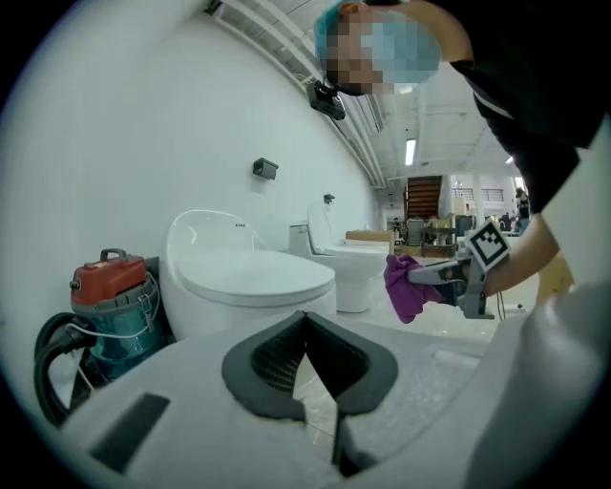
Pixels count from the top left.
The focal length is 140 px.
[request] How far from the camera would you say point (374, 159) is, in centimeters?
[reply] 305.9cm.
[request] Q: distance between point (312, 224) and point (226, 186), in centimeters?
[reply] 65.6cm.
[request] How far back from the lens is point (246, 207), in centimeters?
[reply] 98.9cm.
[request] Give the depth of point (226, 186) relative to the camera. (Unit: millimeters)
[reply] 855mm.
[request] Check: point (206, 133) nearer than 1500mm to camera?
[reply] Yep.
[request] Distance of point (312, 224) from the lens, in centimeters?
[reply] 106.5cm.
